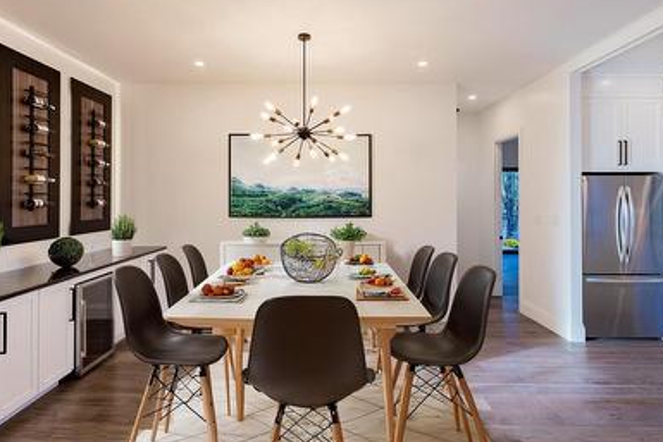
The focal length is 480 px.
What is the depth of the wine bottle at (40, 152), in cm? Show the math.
Edge pixels: (21, 152), (53, 153)
True size ≈ 26.9 cm
Size in the image = √((53 − 21)² + (153 − 152)²) = 32 px
Depth = focal length × true size ÷ size in the image = 480 × 26.9 ÷ 32 = 403.5 cm
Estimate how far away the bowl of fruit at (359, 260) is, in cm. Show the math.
Edge pixels: (346, 261), (373, 261)
True size ≈ 21.9 cm
Size in the image = 373 − 346 = 27 px
Depth = focal length × true size ÷ size in the image = 480 × 21.9 ÷ 27 = 389.3 cm
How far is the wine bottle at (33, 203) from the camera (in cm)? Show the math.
Edge pixels: (20, 206), (48, 200)
True size ≈ 23.1 cm
Size in the image = √((48 − 20)² + (206 − 200)²) = 29 px
Depth = focal length × true size ÷ size in the image = 480 × 23.1 ÷ 29 = 382.3 cm
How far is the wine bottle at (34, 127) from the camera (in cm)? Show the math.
Edge pixels: (22, 127), (50, 128)
True size ≈ 23.2 cm
Size in the image = √((50 − 22)² + (128 − 127)²) = 28 px
Depth = focal length × true size ÷ size in the image = 480 × 23.2 ÷ 28 = 397.7 cm
